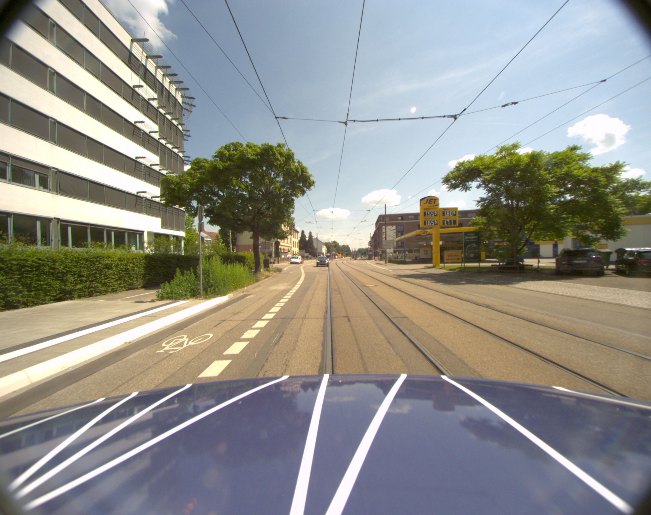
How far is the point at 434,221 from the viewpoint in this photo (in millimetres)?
25707

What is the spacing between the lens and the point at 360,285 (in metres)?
12.3

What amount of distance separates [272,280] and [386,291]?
30.2 feet

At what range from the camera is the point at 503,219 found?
63.7 feet

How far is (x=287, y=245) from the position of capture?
7227cm

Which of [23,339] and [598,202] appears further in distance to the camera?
[598,202]

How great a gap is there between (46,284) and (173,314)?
15.4 feet

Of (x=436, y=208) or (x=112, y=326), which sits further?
(x=436, y=208)

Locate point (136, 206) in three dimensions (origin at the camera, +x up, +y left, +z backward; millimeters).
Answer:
(4715, 16729, -20138)

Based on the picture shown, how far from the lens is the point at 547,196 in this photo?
12.2m

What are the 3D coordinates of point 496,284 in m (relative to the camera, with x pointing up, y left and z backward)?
(-1.26, -8.85, -11.93)

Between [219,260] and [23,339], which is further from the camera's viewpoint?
[219,260]

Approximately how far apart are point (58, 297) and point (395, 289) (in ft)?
41.4

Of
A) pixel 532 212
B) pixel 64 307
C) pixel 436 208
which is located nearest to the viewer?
pixel 64 307

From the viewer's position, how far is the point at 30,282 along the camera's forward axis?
688 centimetres

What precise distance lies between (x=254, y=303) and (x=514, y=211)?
19.1m

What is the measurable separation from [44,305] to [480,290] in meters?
16.1

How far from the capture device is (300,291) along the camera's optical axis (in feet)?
36.0

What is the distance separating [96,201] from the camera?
54.9 ft

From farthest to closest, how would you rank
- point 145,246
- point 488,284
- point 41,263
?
point 145,246 → point 488,284 → point 41,263

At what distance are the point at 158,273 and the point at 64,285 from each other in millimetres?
4156

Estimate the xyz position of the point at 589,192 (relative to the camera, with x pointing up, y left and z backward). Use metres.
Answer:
(3.85, -14.95, -13.02)

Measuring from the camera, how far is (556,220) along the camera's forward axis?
13.0 meters
